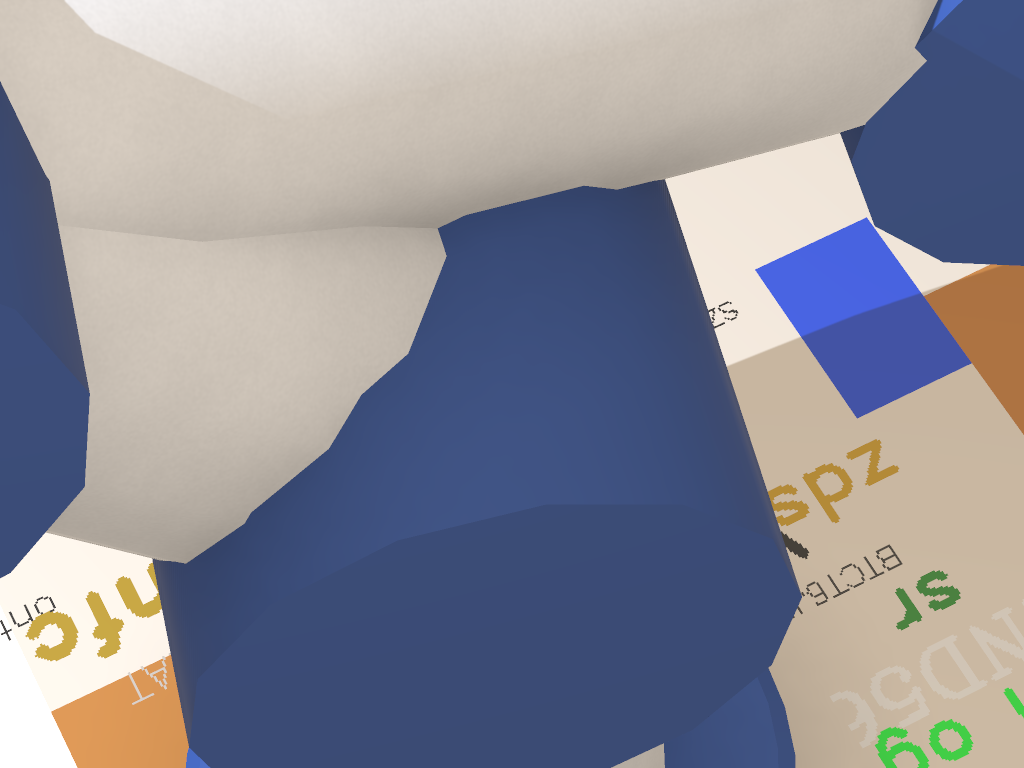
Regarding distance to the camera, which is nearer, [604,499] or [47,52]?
[47,52]

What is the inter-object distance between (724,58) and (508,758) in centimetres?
13.2

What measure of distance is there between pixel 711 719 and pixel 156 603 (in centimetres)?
15.1

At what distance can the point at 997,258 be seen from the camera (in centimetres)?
59.5

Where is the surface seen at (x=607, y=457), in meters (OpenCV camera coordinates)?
(0.015, 0.012, 0.471)

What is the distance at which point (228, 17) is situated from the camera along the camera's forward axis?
0.440m

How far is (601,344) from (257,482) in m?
0.061

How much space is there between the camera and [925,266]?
781 millimetres

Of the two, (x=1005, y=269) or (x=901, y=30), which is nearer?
(x=901, y=30)

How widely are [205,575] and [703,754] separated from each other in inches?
8.53

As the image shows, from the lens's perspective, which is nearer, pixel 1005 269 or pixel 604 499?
pixel 604 499

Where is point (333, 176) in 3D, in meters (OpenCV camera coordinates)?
(-0.028, -0.032, 0.460)

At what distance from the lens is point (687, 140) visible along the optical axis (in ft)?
1.675

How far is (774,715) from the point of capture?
0.678 meters

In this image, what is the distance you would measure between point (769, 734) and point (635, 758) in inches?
2.59

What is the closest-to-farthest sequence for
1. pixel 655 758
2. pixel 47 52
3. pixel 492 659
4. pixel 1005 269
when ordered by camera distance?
pixel 47 52 → pixel 492 659 → pixel 655 758 → pixel 1005 269

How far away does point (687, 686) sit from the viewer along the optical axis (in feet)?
1.728

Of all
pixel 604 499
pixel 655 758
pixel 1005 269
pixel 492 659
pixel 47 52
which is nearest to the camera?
pixel 47 52

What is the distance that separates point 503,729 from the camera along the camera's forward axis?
0.524 metres

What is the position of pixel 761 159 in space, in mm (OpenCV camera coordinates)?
(67, -61, 802)

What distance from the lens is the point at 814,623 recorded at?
72.8 cm

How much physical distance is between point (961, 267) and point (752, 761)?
17.1 cm

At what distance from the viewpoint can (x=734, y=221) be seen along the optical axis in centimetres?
79.2
